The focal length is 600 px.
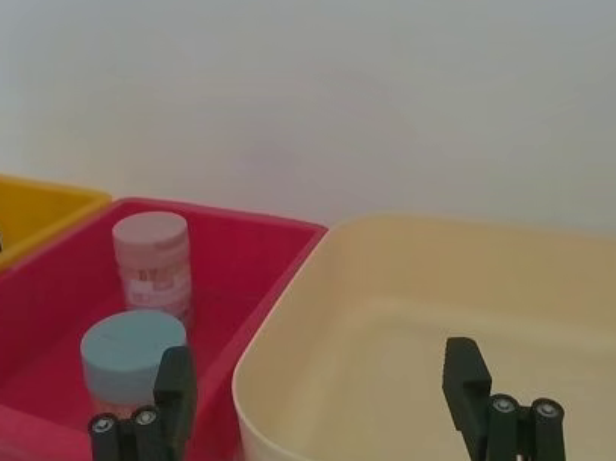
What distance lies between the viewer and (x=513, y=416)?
0.478 feet

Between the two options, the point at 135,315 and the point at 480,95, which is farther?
the point at 480,95

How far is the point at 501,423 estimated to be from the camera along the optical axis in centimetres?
14.4

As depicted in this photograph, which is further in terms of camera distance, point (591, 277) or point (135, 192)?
point (135, 192)

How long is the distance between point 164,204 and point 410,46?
0.747ft

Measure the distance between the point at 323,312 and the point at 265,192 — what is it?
6.90 inches

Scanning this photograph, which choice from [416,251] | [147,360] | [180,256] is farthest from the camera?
[416,251]

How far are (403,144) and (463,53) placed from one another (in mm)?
85

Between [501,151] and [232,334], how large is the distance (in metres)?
0.251

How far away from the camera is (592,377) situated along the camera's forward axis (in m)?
0.391

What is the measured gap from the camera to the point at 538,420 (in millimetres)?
144

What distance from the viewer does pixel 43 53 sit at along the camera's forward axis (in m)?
0.563

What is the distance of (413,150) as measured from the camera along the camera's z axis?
491 millimetres

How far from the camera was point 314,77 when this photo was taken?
0.491m

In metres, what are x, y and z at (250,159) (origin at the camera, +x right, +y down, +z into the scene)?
(-0.052, -0.065, 0.540)

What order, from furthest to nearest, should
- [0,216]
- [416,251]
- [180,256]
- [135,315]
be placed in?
[0,216], [416,251], [180,256], [135,315]

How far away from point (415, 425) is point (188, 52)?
14.14 inches

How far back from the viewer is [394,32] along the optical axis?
458 millimetres

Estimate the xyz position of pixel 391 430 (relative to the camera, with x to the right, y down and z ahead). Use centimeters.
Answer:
(4.9, 11.7, 34.8)

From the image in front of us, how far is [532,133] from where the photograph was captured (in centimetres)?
45.7

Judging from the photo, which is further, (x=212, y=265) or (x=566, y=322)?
(x=212, y=265)

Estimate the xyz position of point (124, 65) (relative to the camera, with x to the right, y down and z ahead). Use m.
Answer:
(-0.168, -0.151, 0.541)

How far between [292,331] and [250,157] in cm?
23.3
